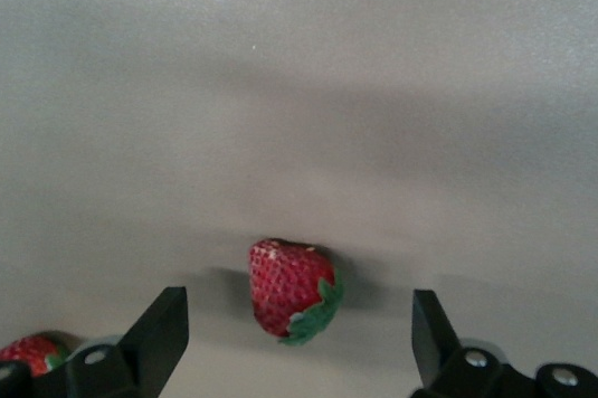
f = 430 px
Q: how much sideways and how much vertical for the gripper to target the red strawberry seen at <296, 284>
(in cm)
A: left 0.2 cm, up 1.4 cm
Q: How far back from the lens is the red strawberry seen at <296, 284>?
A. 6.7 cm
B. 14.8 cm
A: B.
